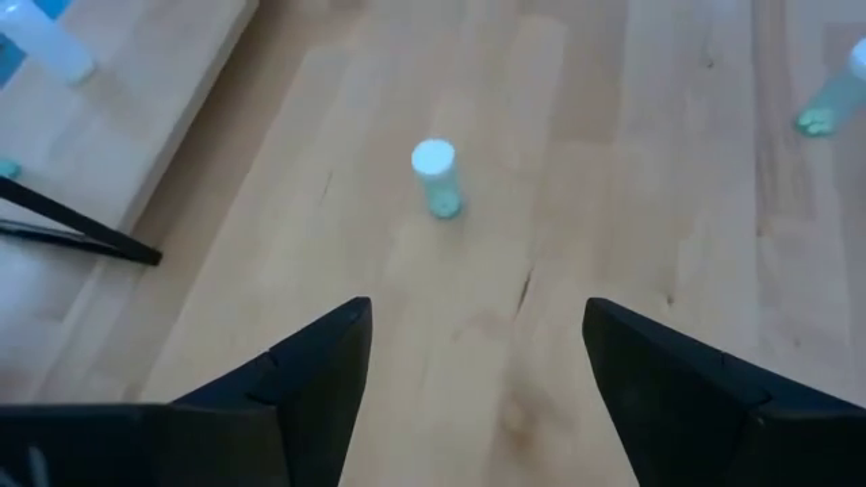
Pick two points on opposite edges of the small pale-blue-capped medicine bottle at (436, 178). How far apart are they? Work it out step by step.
Actual size ≈ 2.2 cm
Opposite edges: (421, 181), (456, 176)
Size in the image = √((456 - 421)² + (181 - 176)²) = 35 px
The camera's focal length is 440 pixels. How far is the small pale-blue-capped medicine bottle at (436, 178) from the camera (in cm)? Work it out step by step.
Distance = focal length × actual size / size in the image = 440 × 2.2 / 35 = 27.7 cm
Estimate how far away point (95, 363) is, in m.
0.312
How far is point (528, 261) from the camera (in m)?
0.296
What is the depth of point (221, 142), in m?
0.382
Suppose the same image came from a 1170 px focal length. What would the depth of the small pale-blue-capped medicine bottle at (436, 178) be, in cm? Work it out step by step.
Distance = focal length × actual size / size in the image = 1170 × 2.2 / 35 = 73.5 cm
